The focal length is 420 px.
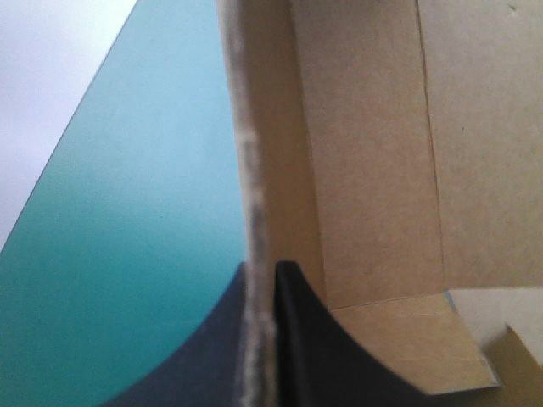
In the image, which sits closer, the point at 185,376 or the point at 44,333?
the point at 185,376

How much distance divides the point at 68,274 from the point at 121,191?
0.114 meters

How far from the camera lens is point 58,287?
49.0 cm

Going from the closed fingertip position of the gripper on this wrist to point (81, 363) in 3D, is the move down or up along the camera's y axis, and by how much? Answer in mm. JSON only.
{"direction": "down", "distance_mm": 164}

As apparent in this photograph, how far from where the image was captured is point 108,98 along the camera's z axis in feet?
1.721

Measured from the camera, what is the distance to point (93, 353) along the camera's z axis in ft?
1.491

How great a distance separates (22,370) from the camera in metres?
0.483

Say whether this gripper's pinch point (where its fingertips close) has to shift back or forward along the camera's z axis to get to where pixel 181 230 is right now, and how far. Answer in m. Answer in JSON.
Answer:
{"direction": "forward", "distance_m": 0.328}

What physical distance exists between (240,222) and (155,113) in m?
0.176

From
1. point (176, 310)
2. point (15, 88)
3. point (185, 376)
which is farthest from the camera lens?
point (15, 88)

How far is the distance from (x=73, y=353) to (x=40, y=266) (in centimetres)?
11.3

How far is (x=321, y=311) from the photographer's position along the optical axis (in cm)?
9.0

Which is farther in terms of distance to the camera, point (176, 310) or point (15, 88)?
point (15, 88)

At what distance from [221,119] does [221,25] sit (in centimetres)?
11.6

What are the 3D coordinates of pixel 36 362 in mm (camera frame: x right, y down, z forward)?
(-262, 204, 478)

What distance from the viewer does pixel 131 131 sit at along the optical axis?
0.502 meters

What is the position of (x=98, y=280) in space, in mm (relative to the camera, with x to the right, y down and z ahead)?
(-189, 109, 472)

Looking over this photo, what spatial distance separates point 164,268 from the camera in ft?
1.462

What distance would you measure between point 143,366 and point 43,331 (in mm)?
143

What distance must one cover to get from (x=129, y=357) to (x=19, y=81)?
0.397 metres

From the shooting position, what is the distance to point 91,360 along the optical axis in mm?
453

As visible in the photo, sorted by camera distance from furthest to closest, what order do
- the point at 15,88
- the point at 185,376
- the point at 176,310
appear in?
the point at 15,88 → the point at 176,310 → the point at 185,376

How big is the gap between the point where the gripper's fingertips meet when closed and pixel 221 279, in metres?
0.310

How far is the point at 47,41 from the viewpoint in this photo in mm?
574

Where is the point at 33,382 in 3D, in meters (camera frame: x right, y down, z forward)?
(-0.262, 0.225, 0.474)

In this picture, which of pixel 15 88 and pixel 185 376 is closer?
pixel 185 376

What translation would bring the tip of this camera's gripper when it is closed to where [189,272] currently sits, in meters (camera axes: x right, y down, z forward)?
(-0.083, 0.062, 0.314)
